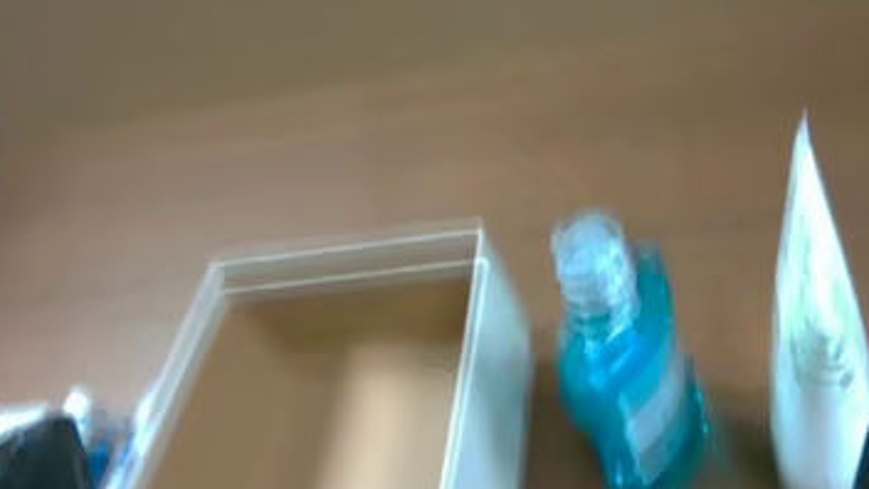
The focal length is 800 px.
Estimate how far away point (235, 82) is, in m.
0.817
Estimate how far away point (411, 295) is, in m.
0.500
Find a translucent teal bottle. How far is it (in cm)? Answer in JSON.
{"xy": [625, 366], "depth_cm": 35.2}
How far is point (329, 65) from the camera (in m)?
0.783
